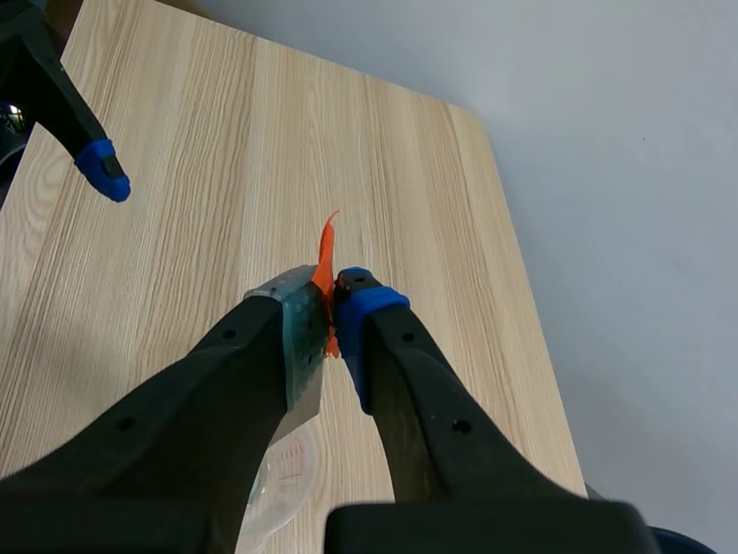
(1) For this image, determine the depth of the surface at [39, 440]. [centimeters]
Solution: 32.3
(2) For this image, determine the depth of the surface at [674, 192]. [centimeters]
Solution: 68.1
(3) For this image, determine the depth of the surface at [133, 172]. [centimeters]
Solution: 45.2
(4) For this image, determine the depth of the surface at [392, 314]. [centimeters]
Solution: 10.1
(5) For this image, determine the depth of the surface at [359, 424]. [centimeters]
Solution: 43.1
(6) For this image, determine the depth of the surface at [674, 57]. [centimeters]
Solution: 58.2
